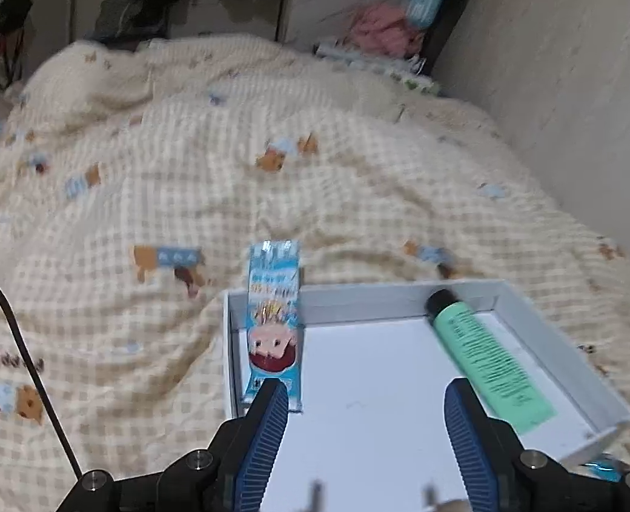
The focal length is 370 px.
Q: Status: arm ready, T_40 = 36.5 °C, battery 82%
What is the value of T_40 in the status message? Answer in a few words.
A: 36.5 °C
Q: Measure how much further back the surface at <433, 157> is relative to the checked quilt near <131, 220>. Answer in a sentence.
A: The surface at <433, 157> sits 10.2cm further back.
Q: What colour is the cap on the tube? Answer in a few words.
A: Black
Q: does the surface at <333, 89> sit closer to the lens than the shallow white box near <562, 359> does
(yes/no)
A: No
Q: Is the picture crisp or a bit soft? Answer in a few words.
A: A bit soft
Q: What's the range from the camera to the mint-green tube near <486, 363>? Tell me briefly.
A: Maybe 25.4cm.
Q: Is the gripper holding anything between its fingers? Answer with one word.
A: No
